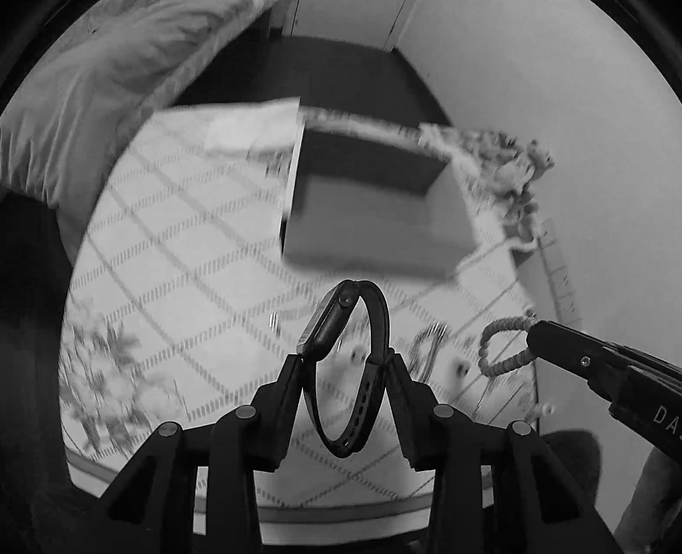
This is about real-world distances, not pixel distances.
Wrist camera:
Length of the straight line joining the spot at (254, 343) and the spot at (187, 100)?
Roughly 133.5 cm.

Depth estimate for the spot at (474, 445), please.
Roughly 5.9 cm.

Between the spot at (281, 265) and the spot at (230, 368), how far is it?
Roughly 10.5 cm.

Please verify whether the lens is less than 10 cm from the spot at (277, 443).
Yes.

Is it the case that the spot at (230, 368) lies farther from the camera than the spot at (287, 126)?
No.

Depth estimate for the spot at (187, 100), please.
Roughly 91.9 cm.

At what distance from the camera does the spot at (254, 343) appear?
Roughly 21.5 cm.

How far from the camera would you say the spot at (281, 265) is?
Roughly 24.8 cm.

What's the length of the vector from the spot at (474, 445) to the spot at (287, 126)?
Roughly 37.7 cm.

